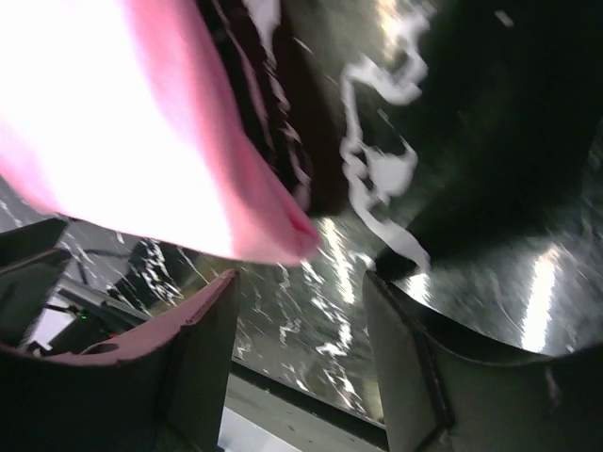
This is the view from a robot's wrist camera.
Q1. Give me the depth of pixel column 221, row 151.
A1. 4.3 inches

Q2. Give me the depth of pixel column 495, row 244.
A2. 4.3 inches

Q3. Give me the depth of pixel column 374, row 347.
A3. 5.0 inches

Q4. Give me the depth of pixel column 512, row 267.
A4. 4.4 inches

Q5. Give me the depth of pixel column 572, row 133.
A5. 3.2 inches

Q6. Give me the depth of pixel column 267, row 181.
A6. 4.6 inches

